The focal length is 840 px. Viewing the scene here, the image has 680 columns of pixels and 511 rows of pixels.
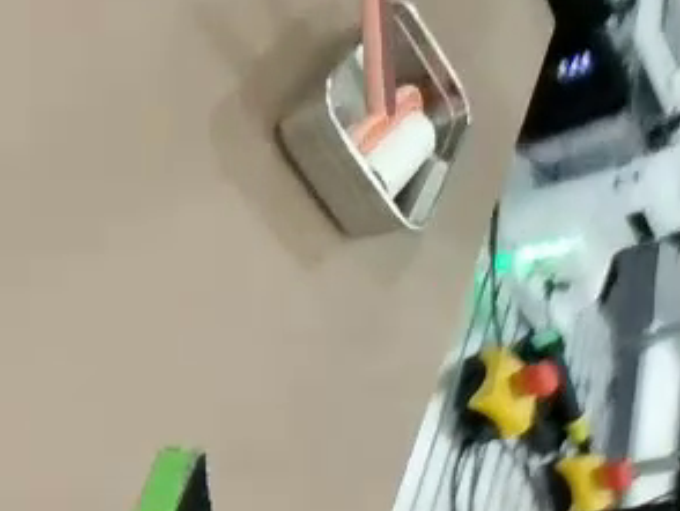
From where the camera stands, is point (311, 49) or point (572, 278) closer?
point (311, 49)

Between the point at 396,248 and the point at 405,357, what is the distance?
8.6 centimetres

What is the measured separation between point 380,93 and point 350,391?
8.19 inches

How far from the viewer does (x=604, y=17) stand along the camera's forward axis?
195.0 cm

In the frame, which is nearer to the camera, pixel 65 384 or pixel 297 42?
pixel 65 384

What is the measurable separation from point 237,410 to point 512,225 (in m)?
0.715

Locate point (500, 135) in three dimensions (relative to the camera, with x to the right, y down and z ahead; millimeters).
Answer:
(166, -125, 855)

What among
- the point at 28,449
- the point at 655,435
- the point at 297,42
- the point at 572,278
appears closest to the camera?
the point at 28,449

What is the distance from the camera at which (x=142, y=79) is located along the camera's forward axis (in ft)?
1.586

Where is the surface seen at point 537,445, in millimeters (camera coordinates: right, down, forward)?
(249, 244, 1034)

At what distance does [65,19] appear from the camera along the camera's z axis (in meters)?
0.448

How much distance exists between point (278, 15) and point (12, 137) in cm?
26.3

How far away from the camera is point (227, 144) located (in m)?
0.529

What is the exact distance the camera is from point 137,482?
1.347 feet

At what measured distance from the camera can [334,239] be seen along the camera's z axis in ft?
1.935

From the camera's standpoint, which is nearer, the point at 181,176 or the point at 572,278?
the point at 181,176

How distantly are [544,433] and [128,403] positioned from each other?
2.413ft

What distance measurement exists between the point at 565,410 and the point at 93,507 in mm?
790

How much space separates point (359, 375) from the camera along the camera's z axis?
57.2 centimetres

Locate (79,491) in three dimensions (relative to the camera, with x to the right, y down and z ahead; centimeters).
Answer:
(-12.7, 11.3, 38.3)

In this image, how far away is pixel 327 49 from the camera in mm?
647

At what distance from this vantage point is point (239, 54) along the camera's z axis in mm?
560

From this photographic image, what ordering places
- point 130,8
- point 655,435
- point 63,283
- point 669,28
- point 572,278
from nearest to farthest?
1. point 63,283
2. point 130,8
3. point 572,278
4. point 655,435
5. point 669,28
